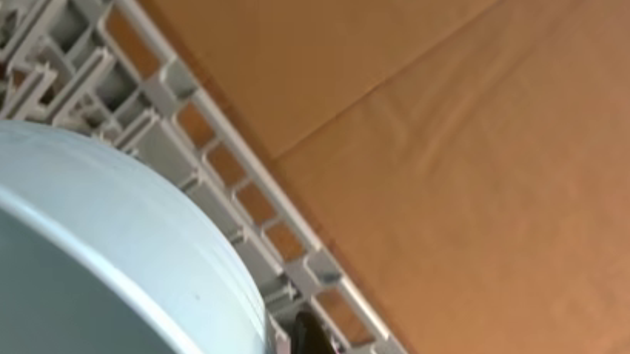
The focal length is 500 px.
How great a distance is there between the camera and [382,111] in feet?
1.716

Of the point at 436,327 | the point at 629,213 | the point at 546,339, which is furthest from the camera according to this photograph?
the point at 436,327

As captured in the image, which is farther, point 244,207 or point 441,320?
point 441,320

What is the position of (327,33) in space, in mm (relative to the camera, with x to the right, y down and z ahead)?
(12, -146, 509)

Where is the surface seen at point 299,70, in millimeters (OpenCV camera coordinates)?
(-17, -114, 535)

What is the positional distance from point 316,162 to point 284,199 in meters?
0.179

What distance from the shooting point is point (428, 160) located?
52.8 centimetres

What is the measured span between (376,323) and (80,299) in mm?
341

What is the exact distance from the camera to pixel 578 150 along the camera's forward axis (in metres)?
0.479

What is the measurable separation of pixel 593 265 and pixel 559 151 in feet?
0.415

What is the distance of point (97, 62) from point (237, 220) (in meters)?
0.163

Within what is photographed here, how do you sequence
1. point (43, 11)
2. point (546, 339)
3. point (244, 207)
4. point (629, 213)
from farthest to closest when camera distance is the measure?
point (546, 339), point (629, 213), point (244, 207), point (43, 11)

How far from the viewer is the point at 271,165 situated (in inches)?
23.26

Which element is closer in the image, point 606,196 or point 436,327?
point 606,196

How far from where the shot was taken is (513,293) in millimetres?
555

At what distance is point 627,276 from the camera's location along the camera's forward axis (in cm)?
51.0

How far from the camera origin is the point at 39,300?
10.6 cm

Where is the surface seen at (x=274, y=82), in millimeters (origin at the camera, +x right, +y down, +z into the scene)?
(-45, -104, 549)

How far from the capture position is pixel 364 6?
48.8 centimetres

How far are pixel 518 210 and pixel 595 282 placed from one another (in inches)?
4.21

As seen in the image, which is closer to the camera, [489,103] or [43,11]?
[43,11]

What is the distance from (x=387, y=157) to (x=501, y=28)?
16.7 cm

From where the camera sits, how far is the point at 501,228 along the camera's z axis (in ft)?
1.744
